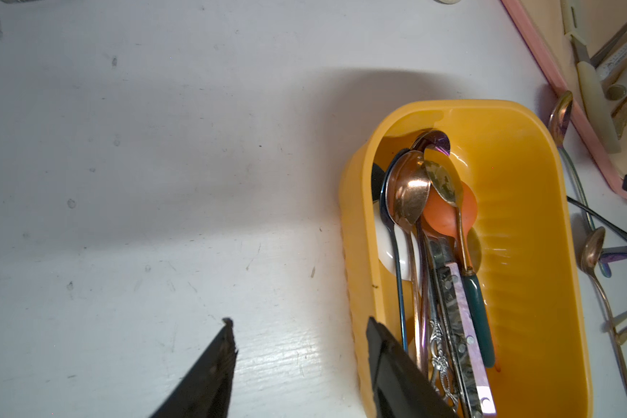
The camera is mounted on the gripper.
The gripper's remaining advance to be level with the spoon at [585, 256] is 14.8 cm.
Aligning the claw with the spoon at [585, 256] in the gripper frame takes 31.5 cm right and 8.7 cm down.
